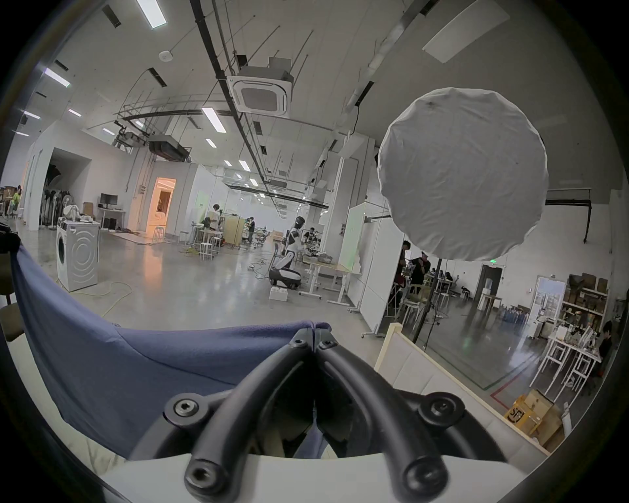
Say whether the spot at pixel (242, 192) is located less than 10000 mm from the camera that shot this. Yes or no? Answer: Yes.
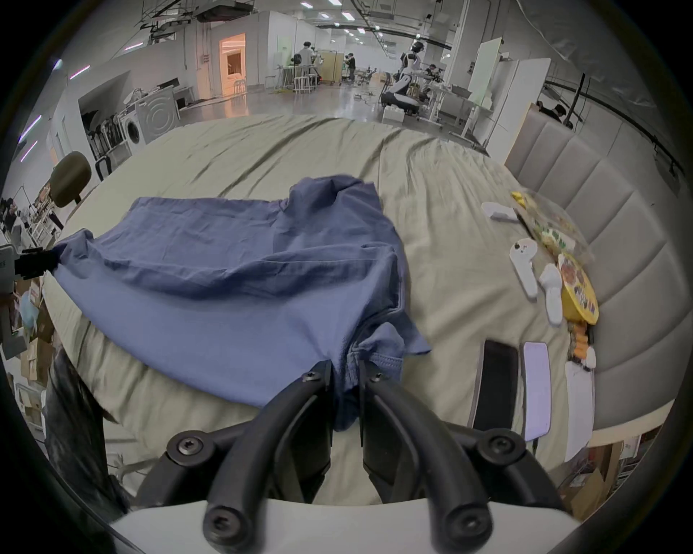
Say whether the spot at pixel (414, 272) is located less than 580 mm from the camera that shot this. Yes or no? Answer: Yes.
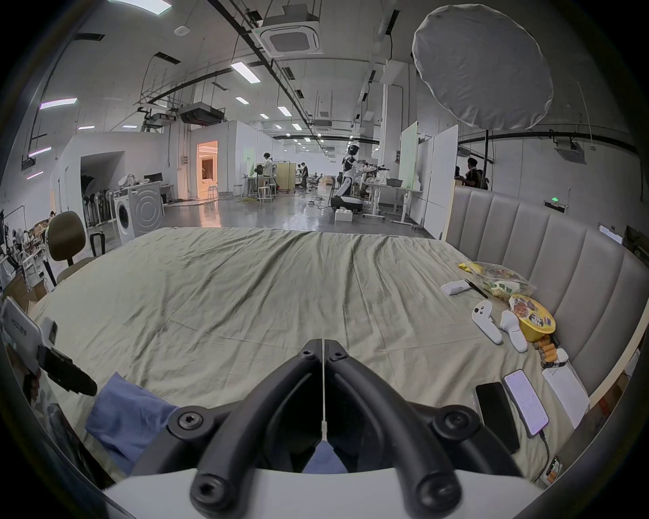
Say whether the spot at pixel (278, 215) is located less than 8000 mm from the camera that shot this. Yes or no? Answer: Yes.
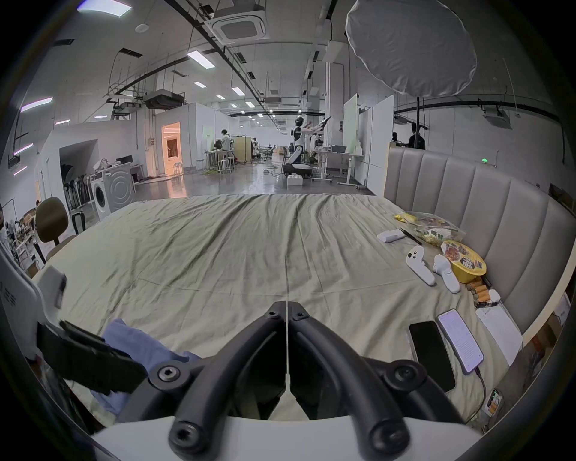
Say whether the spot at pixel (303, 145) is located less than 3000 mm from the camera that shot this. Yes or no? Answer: No.
